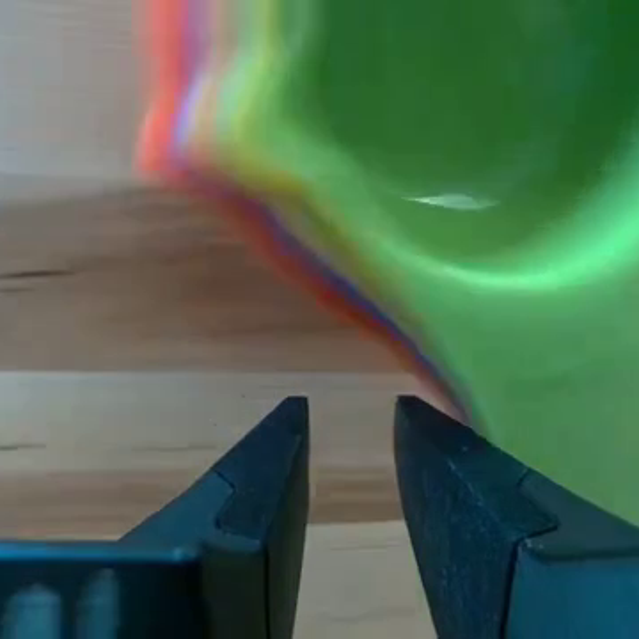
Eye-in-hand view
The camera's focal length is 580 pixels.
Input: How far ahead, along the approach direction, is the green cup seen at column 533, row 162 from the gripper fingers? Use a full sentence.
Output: Depth-wise, along the approach, the green cup seen at column 533, row 162 lies in front of the fingers by 5.2 centimeters.
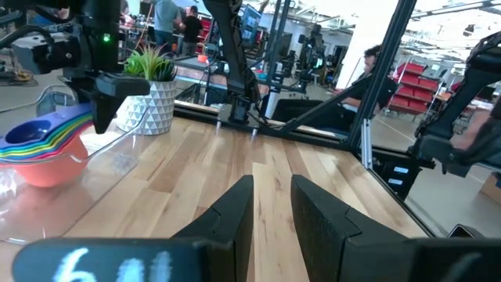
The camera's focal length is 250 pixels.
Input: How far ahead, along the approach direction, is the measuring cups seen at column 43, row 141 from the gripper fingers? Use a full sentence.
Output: Depth-wise, along the approach, the measuring cups seen at column 43, row 141 lies in front of the fingers by 19.2 centimeters.
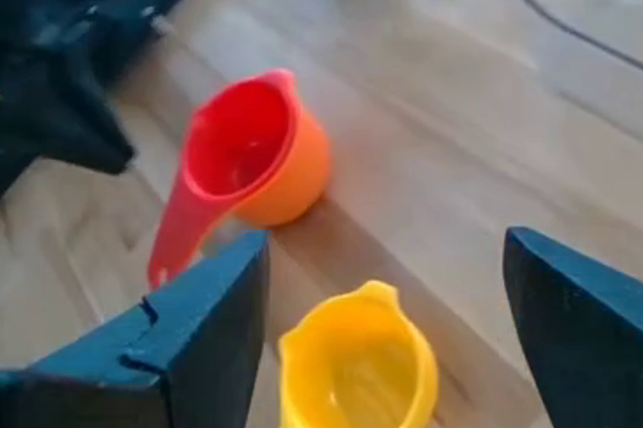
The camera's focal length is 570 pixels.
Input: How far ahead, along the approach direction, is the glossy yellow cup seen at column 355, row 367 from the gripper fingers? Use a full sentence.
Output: Depth-wise, along the approach, the glossy yellow cup seen at column 355, row 367 lies in front of the fingers by 14.2 centimeters.
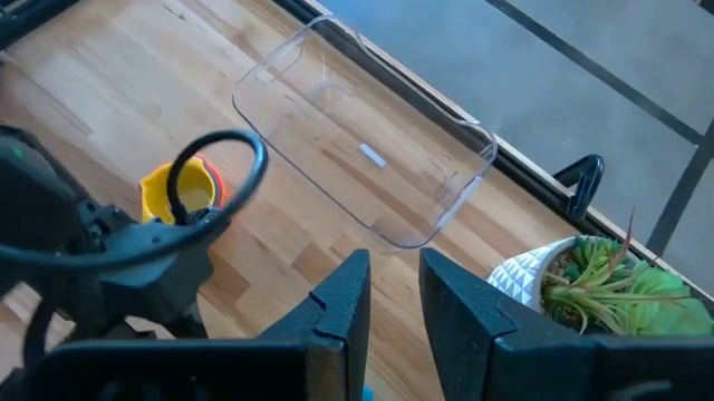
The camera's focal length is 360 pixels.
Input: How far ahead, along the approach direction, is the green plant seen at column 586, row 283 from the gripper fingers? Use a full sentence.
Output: Depth-wise, along the approach, the green plant seen at column 586, row 283 lies in front of the fingers by 16.3 centimeters.
